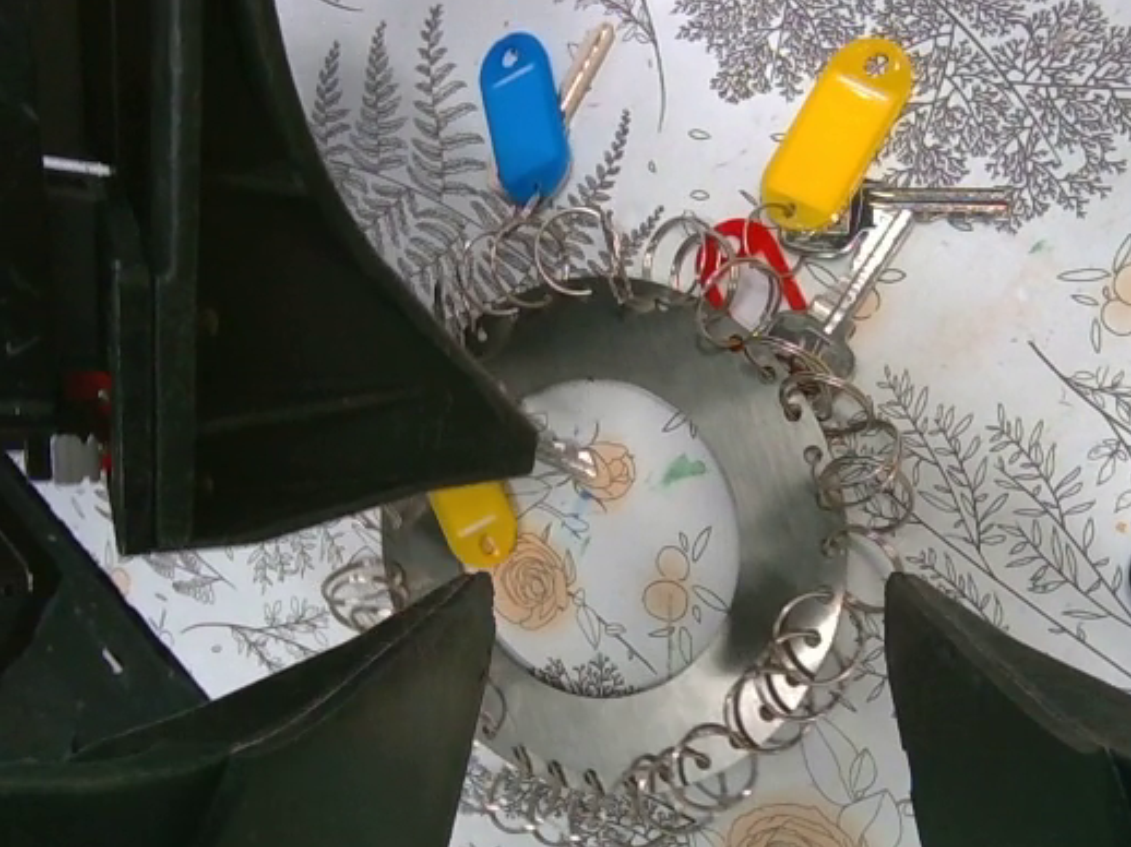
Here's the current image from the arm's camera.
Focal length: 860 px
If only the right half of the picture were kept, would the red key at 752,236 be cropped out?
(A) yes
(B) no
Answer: (B) no
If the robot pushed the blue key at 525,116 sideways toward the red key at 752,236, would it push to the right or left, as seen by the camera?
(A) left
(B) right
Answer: (B) right
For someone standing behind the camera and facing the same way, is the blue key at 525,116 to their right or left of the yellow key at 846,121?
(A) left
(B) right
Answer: (A) left
